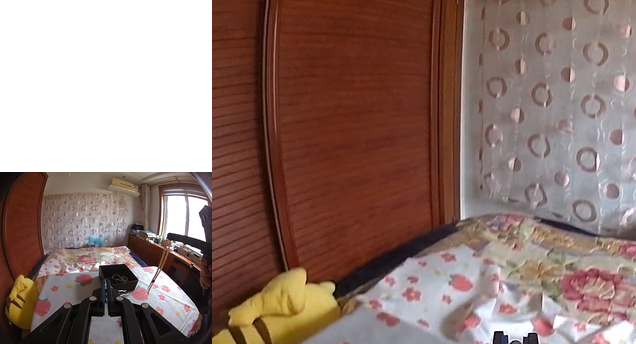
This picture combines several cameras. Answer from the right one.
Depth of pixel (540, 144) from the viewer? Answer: 2.14 m
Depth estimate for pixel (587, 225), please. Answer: 2.01 m
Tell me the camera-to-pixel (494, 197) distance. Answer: 2.41 m
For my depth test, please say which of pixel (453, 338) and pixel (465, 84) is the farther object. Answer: pixel (465, 84)
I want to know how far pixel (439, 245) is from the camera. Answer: 1.28 m
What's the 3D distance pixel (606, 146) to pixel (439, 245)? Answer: 1.21 m
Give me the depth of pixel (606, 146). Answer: 1.87 m
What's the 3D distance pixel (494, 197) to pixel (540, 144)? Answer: 0.50 m
